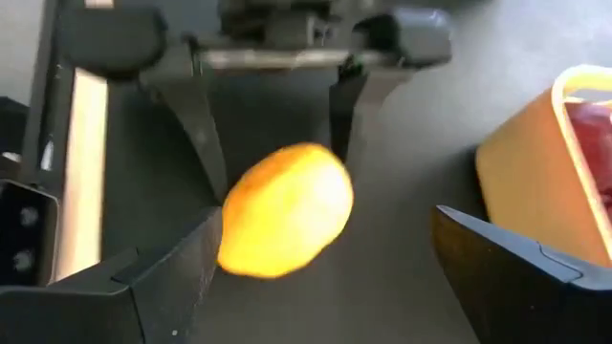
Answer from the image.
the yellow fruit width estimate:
0.054 m
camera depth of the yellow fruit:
0.145 m
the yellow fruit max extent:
0.078 m
